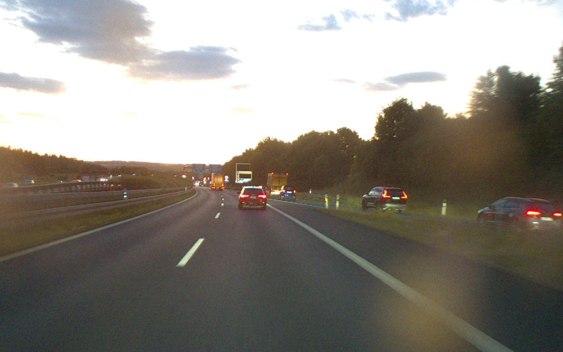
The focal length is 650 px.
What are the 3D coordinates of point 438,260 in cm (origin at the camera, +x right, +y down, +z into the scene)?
(329, 168, 1360)

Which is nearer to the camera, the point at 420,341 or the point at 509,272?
the point at 420,341

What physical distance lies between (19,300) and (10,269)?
10.6 ft

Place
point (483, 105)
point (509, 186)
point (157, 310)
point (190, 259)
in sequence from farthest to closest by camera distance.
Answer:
point (483, 105) > point (509, 186) > point (190, 259) > point (157, 310)

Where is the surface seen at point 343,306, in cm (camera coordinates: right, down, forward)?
(79, 160, 830)

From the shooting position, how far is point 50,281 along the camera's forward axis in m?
10.0

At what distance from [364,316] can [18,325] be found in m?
3.87

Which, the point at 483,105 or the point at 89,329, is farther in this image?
the point at 483,105

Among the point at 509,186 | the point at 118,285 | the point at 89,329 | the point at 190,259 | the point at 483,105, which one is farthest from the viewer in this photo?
the point at 483,105

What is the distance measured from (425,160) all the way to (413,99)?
15.9m

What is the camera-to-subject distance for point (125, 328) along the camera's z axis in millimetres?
6899

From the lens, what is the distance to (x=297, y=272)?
11211 mm

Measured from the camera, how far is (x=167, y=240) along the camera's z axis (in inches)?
702

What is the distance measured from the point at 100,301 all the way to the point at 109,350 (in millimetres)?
2647

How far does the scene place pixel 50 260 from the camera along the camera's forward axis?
12857 millimetres

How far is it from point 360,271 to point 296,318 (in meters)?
4.31

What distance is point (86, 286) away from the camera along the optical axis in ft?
31.1

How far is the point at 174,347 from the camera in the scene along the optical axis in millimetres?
6064

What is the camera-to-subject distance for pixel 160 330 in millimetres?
6769

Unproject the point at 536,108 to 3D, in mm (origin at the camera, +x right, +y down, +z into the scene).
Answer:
(19179, -4860, 49238)

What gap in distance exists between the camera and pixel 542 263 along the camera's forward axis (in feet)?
44.9

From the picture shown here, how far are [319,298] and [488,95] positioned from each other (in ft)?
146

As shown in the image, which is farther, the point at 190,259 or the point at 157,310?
the point at 190,259
